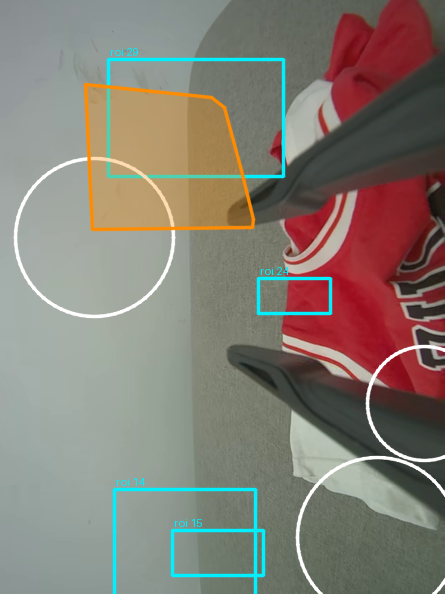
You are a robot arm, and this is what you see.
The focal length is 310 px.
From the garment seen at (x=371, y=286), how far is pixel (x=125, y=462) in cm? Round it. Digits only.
63
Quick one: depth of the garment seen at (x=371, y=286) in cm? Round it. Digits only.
17
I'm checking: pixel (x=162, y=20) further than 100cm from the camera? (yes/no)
No
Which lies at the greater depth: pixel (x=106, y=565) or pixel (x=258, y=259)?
pixel (x=106, y=565)
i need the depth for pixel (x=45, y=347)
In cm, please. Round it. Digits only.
52
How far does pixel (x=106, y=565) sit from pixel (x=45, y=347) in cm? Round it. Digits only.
49
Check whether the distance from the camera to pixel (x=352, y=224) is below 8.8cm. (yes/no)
No
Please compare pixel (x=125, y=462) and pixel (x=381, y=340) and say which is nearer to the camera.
pixel (x=381, y=340)
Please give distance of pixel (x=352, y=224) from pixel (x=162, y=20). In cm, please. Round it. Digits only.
67
